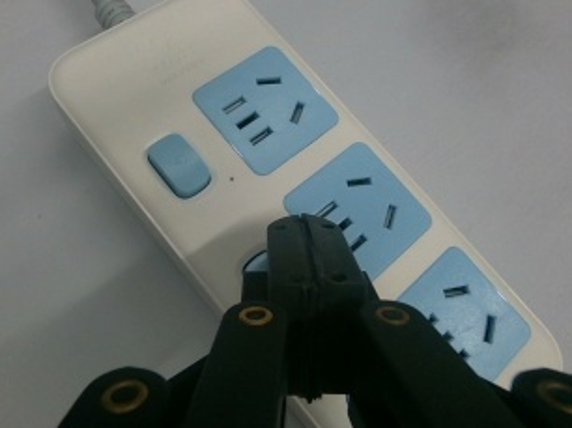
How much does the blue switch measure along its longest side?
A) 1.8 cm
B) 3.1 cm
A
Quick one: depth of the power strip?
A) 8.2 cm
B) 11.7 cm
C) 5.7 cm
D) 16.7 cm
B
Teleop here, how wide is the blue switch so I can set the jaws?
1.2 cm
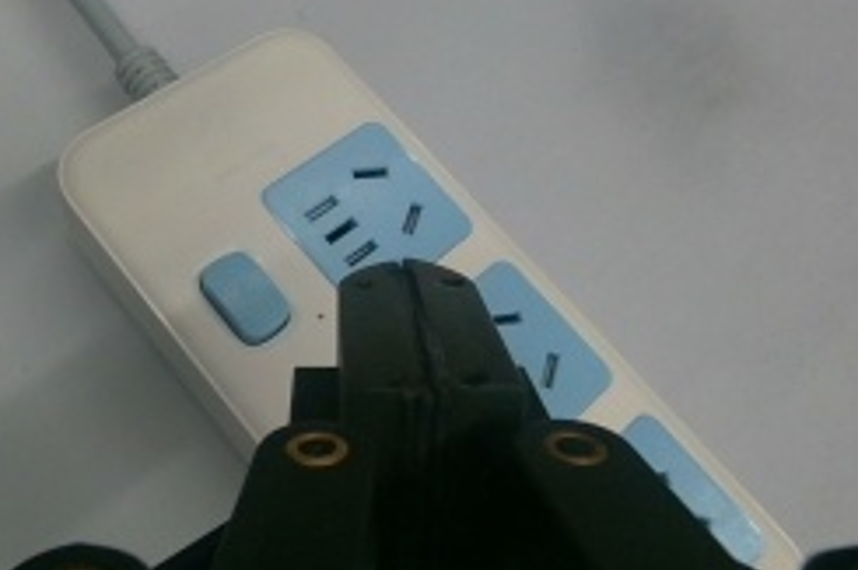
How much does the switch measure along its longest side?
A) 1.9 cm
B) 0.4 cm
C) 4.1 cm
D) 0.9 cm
A
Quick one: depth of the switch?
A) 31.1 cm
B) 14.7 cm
B
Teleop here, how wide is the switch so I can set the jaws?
1.3 cm
